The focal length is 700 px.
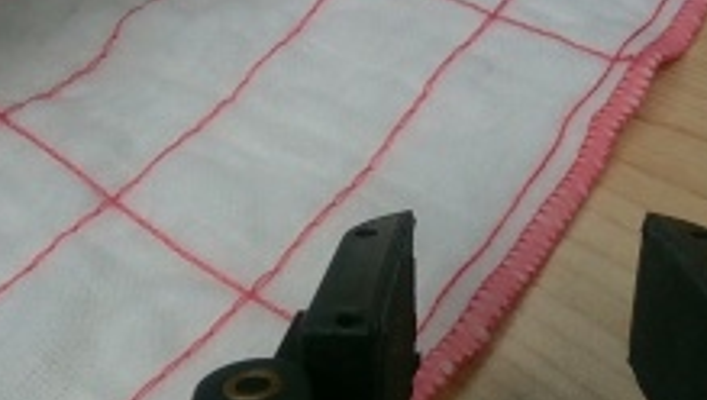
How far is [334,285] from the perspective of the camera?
8.1cm

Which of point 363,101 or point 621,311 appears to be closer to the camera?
point 621,311

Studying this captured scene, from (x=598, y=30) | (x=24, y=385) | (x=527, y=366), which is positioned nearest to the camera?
(x=527, y=366)

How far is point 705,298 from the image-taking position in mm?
71

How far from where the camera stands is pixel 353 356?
0.071 m

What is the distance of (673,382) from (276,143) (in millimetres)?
120

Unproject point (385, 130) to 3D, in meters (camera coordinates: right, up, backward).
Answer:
(0.009, 0.017, -0.174)

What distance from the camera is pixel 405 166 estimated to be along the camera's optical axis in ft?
0.543

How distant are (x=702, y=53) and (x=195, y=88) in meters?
0.133

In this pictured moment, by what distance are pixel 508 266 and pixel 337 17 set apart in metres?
0.097

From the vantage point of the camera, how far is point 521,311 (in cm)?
13.6

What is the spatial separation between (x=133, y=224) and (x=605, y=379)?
0.112 m

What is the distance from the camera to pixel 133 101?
201 millimetres

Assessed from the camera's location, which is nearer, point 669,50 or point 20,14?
point 669,50

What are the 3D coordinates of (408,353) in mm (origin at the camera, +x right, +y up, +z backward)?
(7, -20, -90)

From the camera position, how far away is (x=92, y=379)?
0.150 metres

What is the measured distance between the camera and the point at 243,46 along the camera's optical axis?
0.205 meters

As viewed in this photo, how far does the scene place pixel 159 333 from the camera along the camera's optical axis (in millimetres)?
153

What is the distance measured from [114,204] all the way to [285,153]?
4.2 cm

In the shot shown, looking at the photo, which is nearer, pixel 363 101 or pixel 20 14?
pixel 363 101

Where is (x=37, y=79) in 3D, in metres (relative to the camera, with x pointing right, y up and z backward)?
(-0.088, 0.034, -0.216)

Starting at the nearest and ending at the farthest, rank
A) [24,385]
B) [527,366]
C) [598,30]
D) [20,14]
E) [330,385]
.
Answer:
1. [330,385]
2. [527,366]
3. [24,385]
4. [598,30]
5. [20,14]

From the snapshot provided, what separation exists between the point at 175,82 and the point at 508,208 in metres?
0.101
